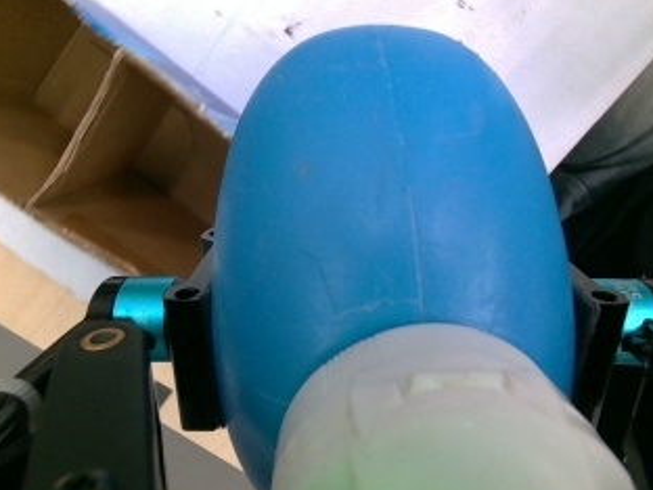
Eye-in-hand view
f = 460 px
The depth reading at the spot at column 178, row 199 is 40 centimetres.
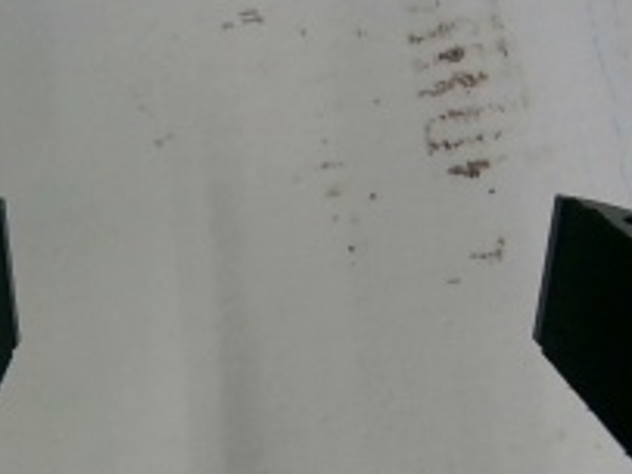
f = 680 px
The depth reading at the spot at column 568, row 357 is 11 centimetres.
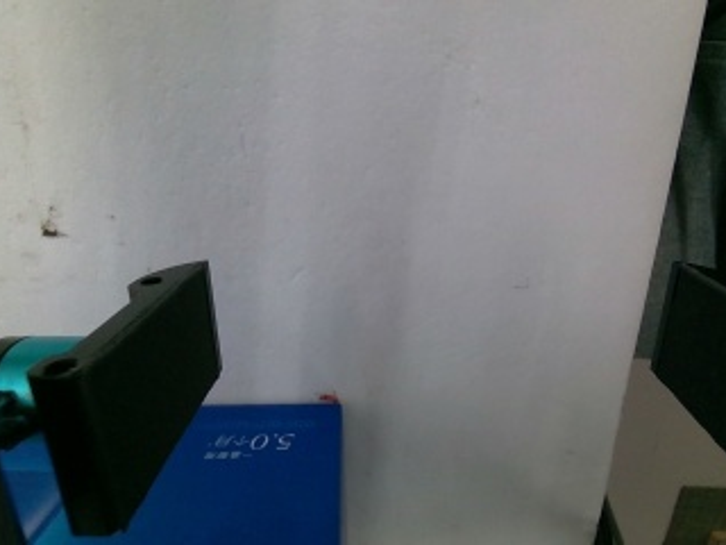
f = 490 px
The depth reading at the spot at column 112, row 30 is 18 centimetres.
